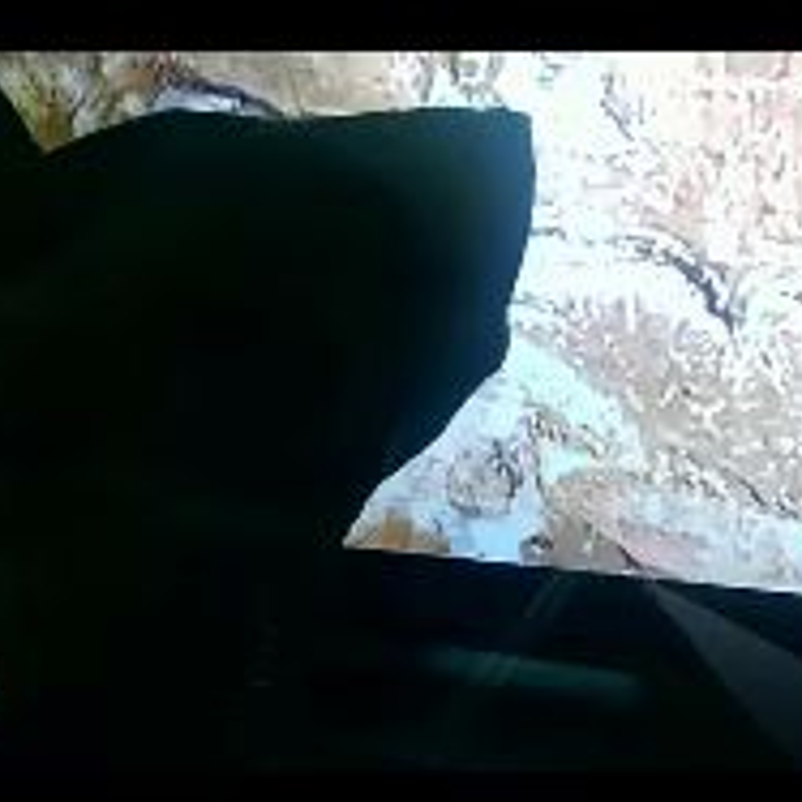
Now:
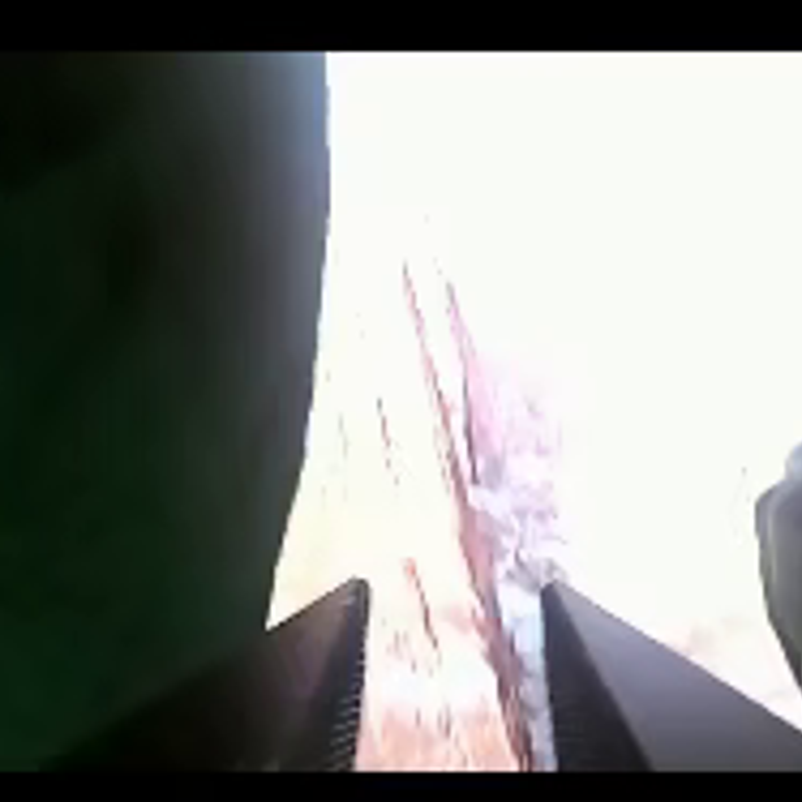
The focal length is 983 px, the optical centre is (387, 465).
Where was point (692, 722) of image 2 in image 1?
on the gripper
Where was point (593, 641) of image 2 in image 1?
on the gripper
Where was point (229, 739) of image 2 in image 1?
on the gripper
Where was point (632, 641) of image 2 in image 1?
on the gripper
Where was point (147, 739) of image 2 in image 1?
on the gripper
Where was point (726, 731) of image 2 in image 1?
on the gripper
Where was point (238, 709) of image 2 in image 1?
on the gripper
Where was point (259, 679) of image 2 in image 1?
on the gripper
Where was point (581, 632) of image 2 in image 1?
on the gripper
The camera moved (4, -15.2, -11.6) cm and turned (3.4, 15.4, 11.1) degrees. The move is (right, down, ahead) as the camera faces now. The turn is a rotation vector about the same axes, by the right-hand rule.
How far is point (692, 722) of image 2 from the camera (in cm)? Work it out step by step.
Same point in image 1: it moves with the camera, so can't triangulate
Estimated depth ≈ 10.9 cm
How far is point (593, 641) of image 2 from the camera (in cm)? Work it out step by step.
Same point in image 1: it moves with the camera, so can't triangulate
Estimated depth ≈ 13.5 cm
